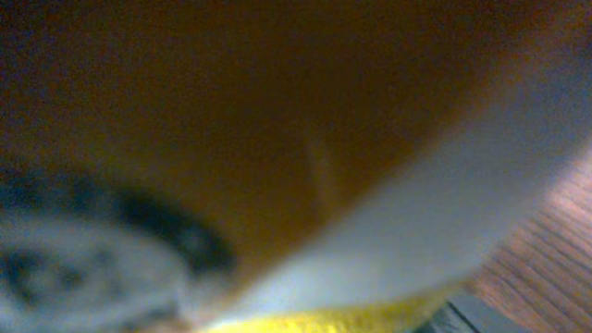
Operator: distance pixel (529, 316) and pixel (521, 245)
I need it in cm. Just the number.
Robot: 2.7
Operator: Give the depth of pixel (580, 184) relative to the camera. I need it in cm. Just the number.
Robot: 13.2
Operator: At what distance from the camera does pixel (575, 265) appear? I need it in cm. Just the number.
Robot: 11.6
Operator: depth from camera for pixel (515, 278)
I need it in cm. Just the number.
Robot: 11.6
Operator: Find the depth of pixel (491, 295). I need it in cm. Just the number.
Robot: 11.5
